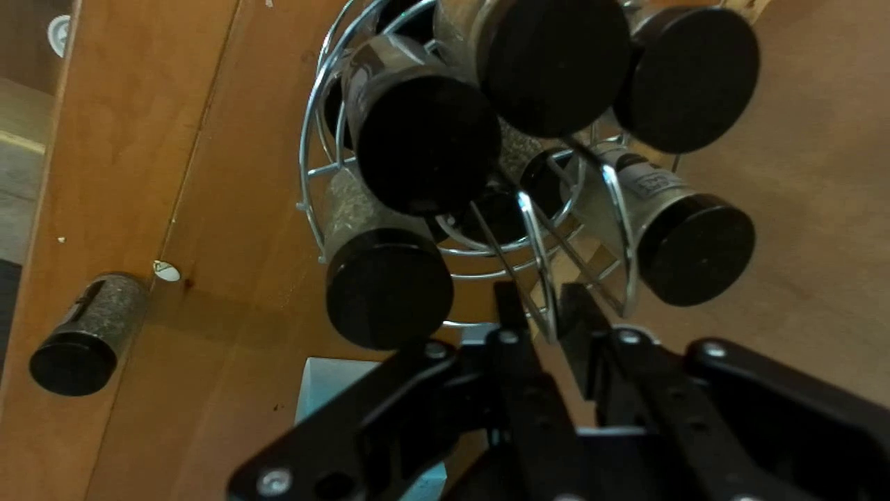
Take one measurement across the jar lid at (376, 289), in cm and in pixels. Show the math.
True size ~ 4.2 cm
Edges: (326, 289), (452, 289)
Size in pixels = 452 - 326 = 126 px
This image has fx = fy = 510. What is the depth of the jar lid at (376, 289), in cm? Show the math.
Distance from the camera = focal length * true size / size in pixels = 510 * 4.2 / 126 = 17.0 cm
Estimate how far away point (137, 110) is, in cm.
32.9
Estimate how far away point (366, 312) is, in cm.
16.8
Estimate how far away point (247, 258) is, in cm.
39.2
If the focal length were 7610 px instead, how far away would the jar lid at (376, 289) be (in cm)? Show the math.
Distance from the camera = focal length * true size / size in pixels = 7610 * 4.2 / 126 = 253.7 cm
